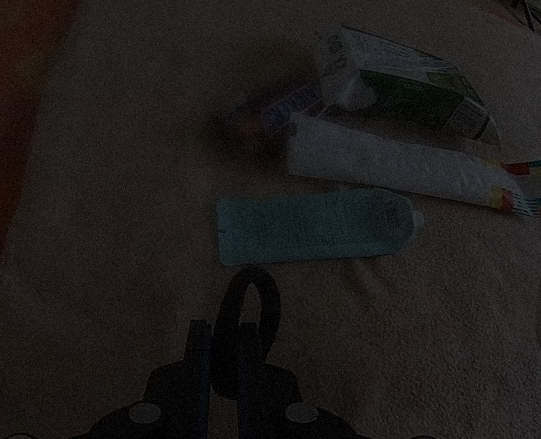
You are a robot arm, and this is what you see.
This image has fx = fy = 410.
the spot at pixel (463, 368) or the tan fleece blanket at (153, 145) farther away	The tan fleece blanket at (153, 145).
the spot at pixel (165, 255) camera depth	17.4 cm.
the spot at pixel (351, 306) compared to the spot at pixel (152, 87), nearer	The spot at pixel (351, 306).
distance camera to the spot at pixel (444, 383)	16.6 cm.
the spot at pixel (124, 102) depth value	22.2 cm.
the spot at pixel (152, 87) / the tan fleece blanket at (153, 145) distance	5.0 cm.
